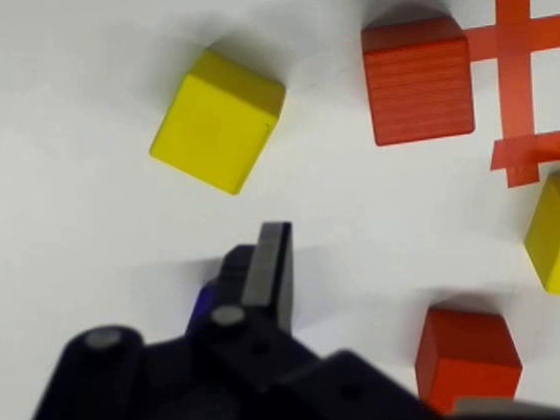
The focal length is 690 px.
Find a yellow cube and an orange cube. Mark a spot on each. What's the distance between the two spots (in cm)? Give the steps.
Yellow cube: at (218, 126), depth ≈ 33.5 cm
Orange cube: at (423, 92), depth ≈ 32.6 cm
Gap in the image plane ≈ 10.0 cm
Depth gap = 33.5 − 32.6 = 0.9 cm
Distance = √(gap in the image plane² + depth gap²) = √(10.0² + 0.9²) = 10.0 cm
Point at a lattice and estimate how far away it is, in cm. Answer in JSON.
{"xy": [516, 76], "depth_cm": 37.6}
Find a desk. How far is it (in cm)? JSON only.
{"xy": [0, 121], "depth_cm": 38.8}
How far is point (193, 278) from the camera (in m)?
0.43
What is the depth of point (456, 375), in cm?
39.1
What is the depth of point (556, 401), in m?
0.46
